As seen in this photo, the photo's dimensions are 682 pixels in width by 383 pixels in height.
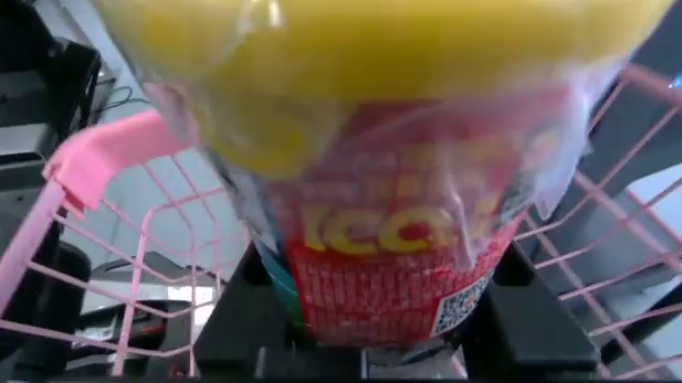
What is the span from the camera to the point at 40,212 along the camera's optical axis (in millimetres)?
181

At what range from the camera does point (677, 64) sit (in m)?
0.289

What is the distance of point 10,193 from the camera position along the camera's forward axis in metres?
0.379

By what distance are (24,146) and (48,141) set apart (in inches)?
0.87

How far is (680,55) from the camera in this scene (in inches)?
11.20

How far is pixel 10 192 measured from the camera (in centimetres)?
37.9

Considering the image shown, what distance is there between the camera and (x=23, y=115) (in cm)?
44.3

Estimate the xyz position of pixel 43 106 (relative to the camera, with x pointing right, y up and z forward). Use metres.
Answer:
(-0.378, 0.109, 0.460)

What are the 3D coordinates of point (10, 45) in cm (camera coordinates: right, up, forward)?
(-42.0, 18.6, 46.0)

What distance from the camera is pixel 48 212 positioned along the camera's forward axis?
0.184 metres

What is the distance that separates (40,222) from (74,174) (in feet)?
0.117

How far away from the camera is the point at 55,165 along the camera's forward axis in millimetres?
201
